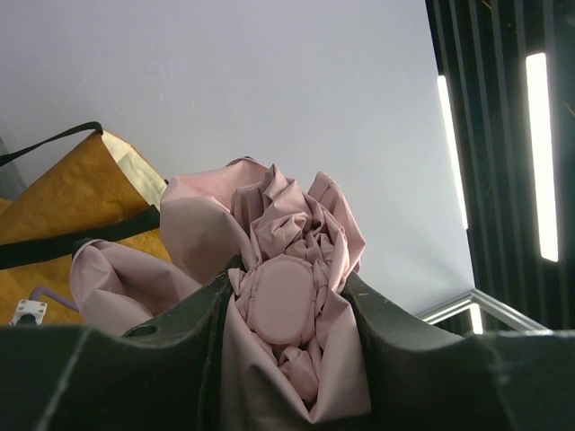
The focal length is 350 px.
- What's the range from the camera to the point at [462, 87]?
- The point at [462, 87] sits about 7.4 feet away.
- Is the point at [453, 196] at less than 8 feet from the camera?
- yes
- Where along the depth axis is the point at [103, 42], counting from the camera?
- Somewhere near 2.2 feet.
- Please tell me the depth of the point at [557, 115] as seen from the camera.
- The point at [557, 115] sits about 5.7 feet away.
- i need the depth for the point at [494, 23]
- Approximately 6.1 feet.
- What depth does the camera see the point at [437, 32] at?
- About 7.5 feet.
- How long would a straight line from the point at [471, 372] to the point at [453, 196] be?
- Around 3.3 feet.
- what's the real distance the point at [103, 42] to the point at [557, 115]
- Straight line: 6.5 feet.
